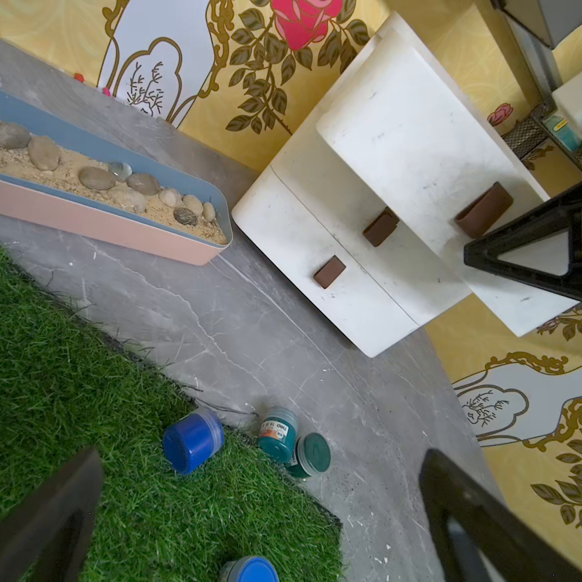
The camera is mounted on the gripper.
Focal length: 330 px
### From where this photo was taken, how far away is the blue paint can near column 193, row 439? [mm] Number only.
228

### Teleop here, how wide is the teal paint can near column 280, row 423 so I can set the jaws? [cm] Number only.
3.3

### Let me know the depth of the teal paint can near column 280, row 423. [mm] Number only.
295

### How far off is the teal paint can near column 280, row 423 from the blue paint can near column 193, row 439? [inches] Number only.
3.8

